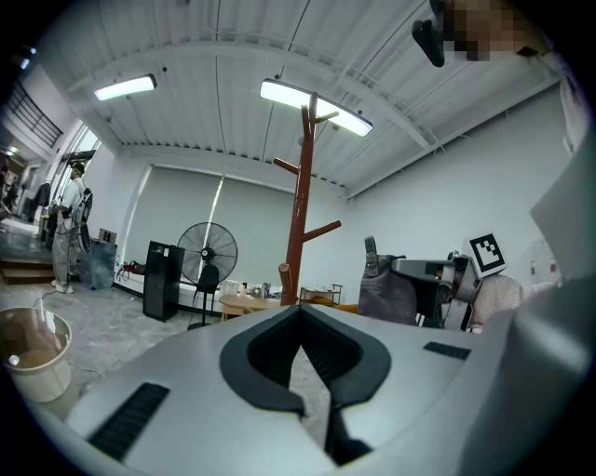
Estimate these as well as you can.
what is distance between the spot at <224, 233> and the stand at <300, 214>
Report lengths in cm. about 164.7 centimeters
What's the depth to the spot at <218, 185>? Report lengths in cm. about 243.4 centimeters
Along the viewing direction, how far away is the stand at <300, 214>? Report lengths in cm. about 30.6 centimeters
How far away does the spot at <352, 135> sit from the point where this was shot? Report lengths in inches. about 65.0 inches
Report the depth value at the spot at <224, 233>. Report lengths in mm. about 1662 millimeters
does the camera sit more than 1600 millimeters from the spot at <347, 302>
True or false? true
